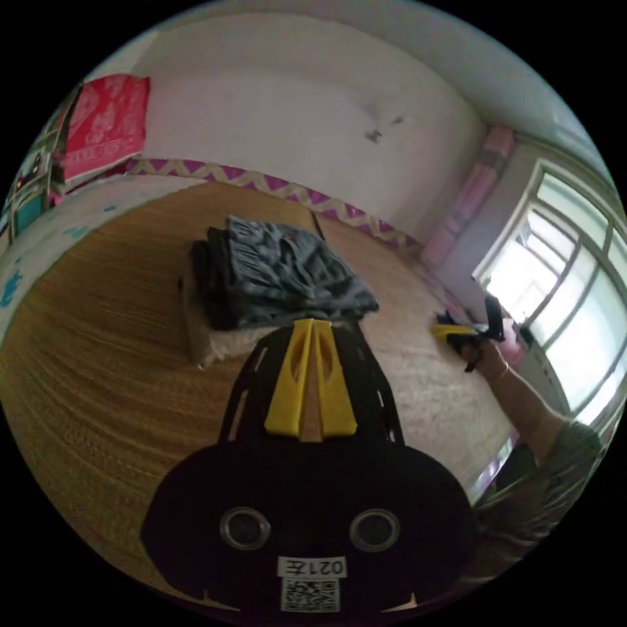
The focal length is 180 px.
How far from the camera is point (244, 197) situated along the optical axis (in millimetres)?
1229

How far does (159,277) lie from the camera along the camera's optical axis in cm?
40.2

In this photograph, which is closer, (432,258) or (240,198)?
(240,198)

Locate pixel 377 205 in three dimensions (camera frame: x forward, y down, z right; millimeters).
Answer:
(1827, -1302, 681)

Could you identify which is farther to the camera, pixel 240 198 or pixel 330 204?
pixel 330 204

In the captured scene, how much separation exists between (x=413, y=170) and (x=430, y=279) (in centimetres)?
127.1

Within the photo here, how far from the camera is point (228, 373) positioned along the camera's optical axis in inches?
12.90

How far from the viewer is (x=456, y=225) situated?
5.448 feet

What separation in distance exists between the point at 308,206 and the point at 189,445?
2110 millimetres

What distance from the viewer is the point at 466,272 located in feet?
5.473

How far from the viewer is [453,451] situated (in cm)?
37.2

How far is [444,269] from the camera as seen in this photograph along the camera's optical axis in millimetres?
1922

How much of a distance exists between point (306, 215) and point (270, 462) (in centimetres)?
166.9

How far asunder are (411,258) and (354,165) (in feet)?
4.132

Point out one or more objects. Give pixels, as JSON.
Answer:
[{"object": "window", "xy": [561, 294]}, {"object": "grey-white jeans", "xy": [294, 272]}, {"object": "woven straw mat", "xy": [112, 339]}]

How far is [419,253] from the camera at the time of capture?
220.4cm

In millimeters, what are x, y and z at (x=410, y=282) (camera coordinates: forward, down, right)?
(1293, -278, 708)

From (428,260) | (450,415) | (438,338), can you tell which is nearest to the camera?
(450,415)
